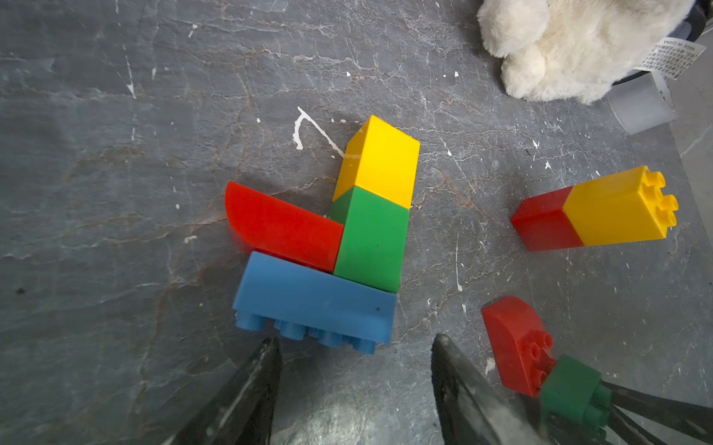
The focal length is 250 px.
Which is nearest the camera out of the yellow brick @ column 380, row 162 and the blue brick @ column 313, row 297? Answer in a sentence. When the yellow brick @ column 380, row 162 and the blue brick @ column 313, row 297 are compared by distance to the camera, the closer is the blue brick.
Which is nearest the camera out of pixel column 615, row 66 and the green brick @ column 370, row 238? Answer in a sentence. When pixel column 615, row 66 and the green brick @ column 370, row 238 are compared by distance to the camera, the closer is the green brick @ column 370, row 238.
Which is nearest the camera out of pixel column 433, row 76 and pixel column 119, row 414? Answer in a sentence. When pixel column 433, row 76 and pixel column 119, row 414 are compared by distance to the camera, the closer is pixel column 119, row 414.
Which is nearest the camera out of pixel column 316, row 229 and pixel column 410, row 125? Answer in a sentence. When pixel column 316, row 229 and pixel column 410, row 125 are compared by distance to the camera, the closer is pixel column 316, row 229.
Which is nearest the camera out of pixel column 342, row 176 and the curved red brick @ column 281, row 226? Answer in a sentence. When pixel column 342, row 176 and the curved red brick @ column 281, row 226 are compared by distance to the camera, the closer is the curved red brick @ column 281, row 226.
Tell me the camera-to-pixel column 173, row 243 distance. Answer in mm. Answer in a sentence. From where the picture was taken, pixel column 173, row 243 is about 106 mm away.
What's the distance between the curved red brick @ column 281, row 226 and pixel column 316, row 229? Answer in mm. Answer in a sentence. A string stretched from the curved red brick @ column 281, row 226 to pixel column 316, row 229 would measure 14 mm.
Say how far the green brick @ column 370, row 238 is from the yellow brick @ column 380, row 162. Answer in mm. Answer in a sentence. Measured point to point, the green brick @ column 370, row 238 and the yellow brick @ column 380, row 162 are 36 mm apart.
